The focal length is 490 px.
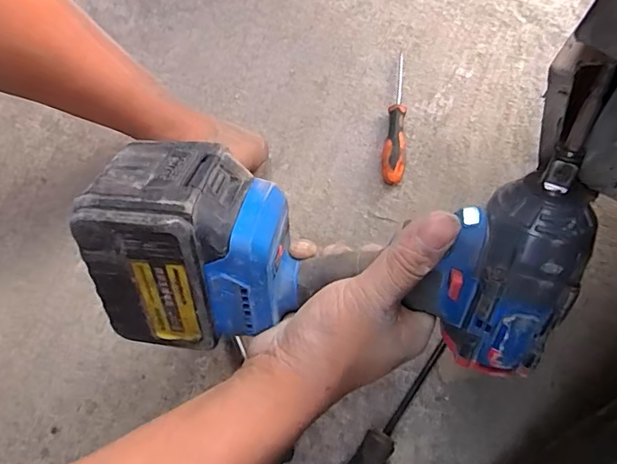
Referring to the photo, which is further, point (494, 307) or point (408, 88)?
point (408, 88)

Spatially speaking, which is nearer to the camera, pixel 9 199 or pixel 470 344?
pixel 470 344

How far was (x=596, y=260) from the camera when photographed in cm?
46.8

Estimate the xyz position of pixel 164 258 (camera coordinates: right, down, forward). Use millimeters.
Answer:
(-79, 14, 266)

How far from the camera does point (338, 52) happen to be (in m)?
0.554

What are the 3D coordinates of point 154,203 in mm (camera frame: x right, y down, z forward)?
(-79, -15, 250)

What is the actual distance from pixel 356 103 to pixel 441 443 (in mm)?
348

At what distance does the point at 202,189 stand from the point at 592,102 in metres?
0.190

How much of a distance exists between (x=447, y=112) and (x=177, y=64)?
0.307m

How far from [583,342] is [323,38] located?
416 mm

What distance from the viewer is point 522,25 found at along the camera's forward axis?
1.827 feet

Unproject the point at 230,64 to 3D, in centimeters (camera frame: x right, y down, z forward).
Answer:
(-8.9, -19.0, 55.2)

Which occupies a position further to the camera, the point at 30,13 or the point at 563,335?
the point at 563,335

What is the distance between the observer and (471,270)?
0.876ft

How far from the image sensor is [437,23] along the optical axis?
1.833 ft

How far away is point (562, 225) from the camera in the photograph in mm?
235

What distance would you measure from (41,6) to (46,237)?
0.812ft

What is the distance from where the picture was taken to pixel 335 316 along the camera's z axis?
0.846ft

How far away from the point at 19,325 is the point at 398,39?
0.492 metres

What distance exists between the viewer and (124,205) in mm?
254

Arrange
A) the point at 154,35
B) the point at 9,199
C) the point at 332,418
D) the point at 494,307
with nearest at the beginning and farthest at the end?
the point at 494,307 < the point at 332,418 < the point at 9,199 < the point at 154,35

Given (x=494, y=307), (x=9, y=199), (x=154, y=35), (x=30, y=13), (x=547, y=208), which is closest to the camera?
(x=547, y=208)

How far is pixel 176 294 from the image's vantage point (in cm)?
28.4
